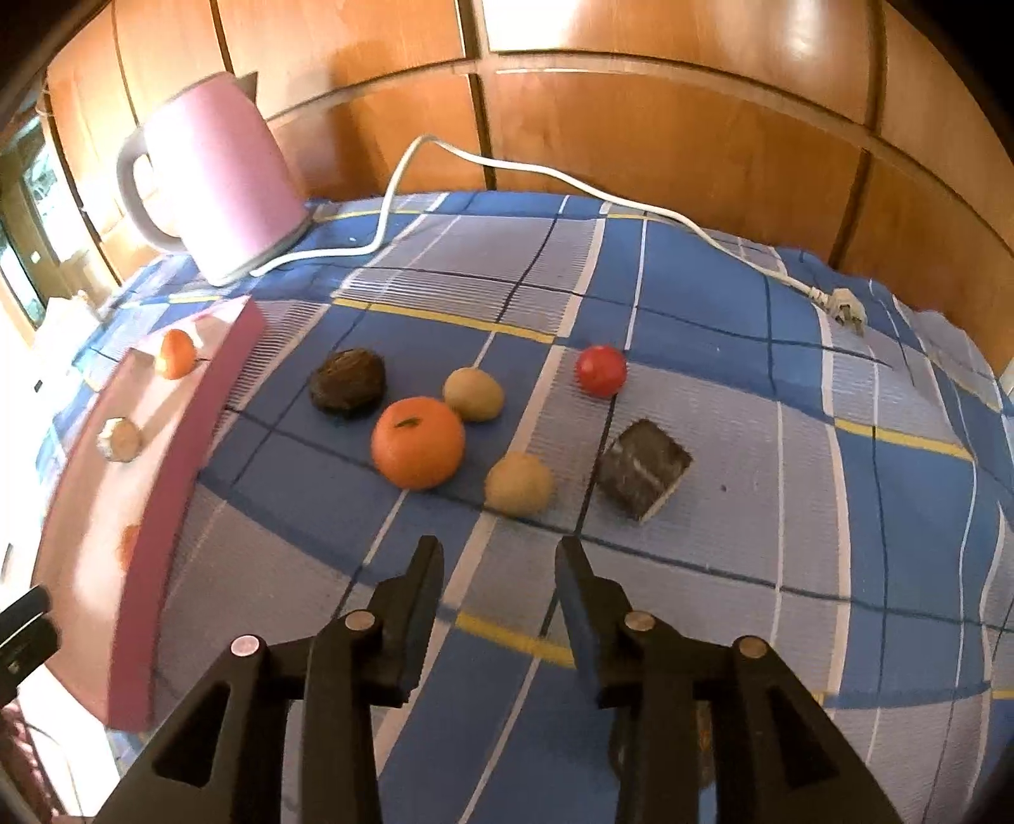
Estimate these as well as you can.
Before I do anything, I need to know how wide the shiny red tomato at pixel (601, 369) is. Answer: Approximately 26 millimetres.
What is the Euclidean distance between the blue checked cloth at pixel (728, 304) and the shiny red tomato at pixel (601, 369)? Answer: Approximately 120 millimetres.
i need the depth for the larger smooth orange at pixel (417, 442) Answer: Approximately 144 millimetres.
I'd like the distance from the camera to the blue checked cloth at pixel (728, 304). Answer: Approximately 209 millimetres.
